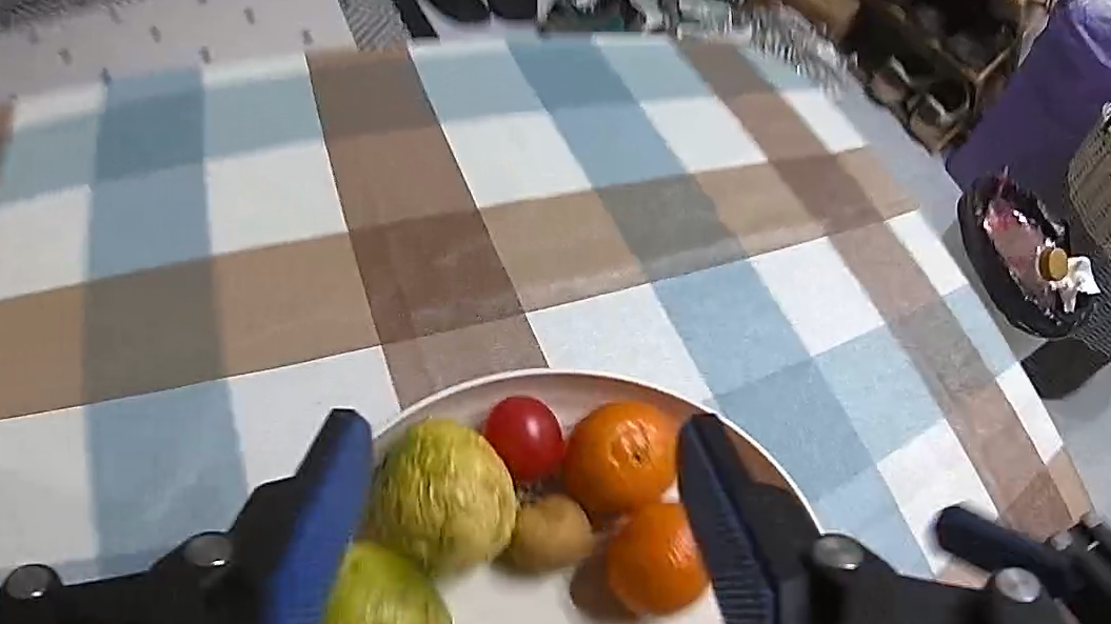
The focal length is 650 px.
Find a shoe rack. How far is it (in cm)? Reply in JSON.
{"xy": [911, 114], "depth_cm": 156.3}
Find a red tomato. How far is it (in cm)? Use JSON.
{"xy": [526, 437], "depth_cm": 25.1}
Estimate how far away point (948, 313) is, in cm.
39.3
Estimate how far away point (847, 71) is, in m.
1.68
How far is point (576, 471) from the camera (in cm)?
25.0
